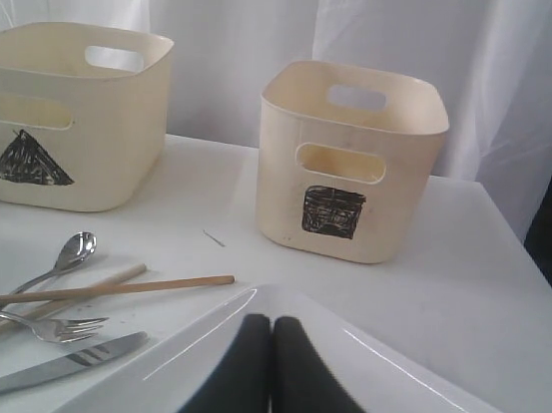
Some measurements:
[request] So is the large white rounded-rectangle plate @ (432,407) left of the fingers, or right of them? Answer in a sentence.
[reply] In the photo, the large white rounded-rectangle plate @ (432,407) is found to the right of the gripper.
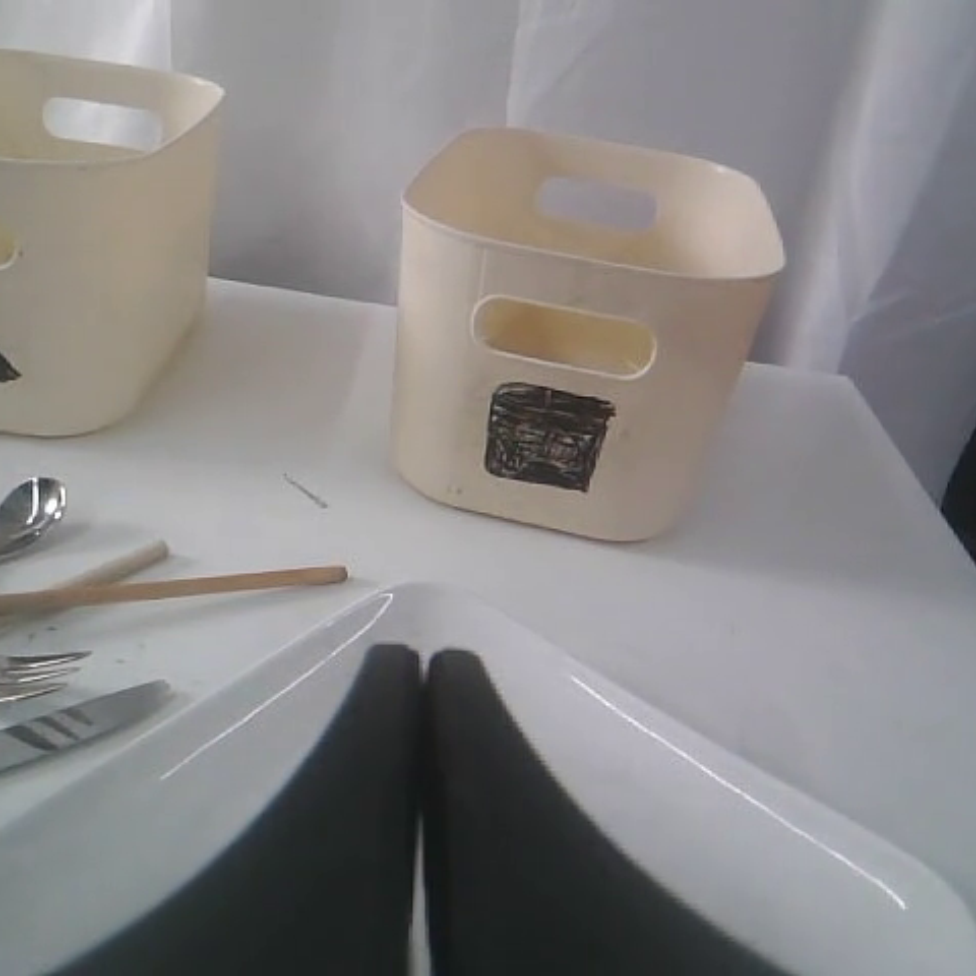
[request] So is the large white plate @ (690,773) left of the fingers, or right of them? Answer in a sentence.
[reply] In the photo, the large white plate @ (690,773) is found to the right of the gripper.
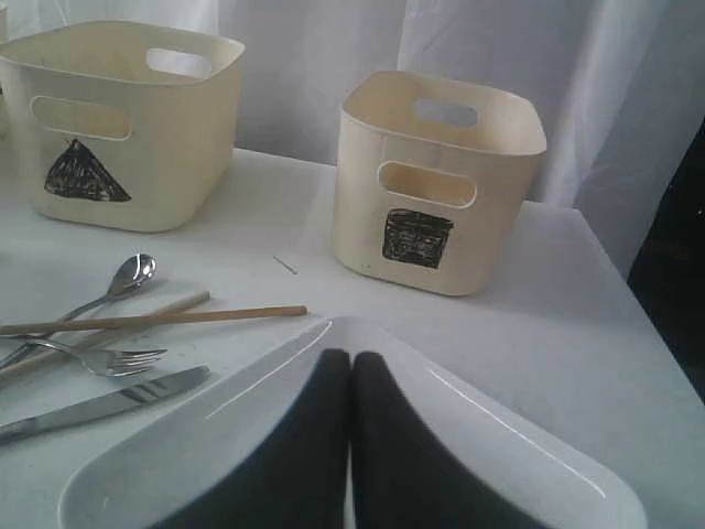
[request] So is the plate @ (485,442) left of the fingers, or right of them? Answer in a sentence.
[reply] In the photo, the plate @ (485,442) is found to the right of the gripper.
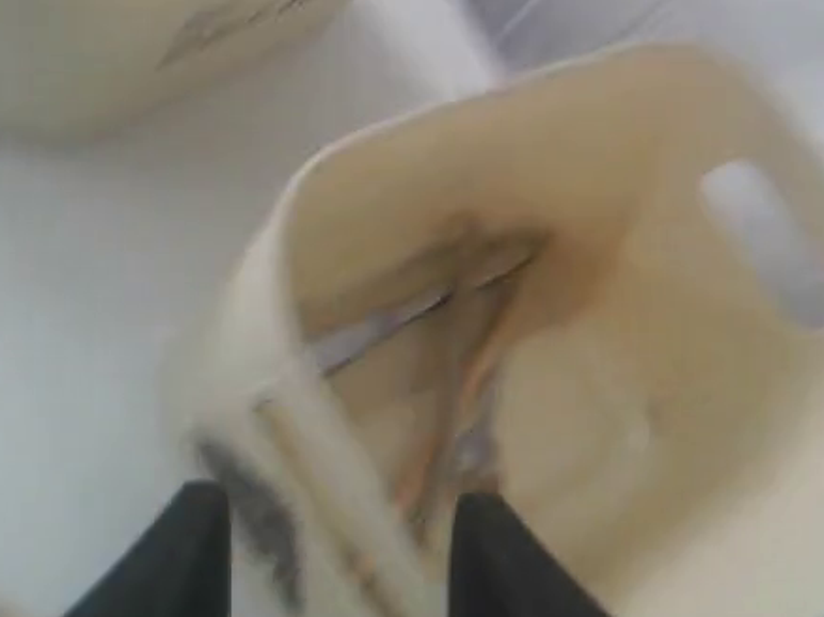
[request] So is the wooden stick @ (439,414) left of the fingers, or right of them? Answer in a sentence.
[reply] In the photo, the wooden stick @ (439,414) is found to the right of the gripper.
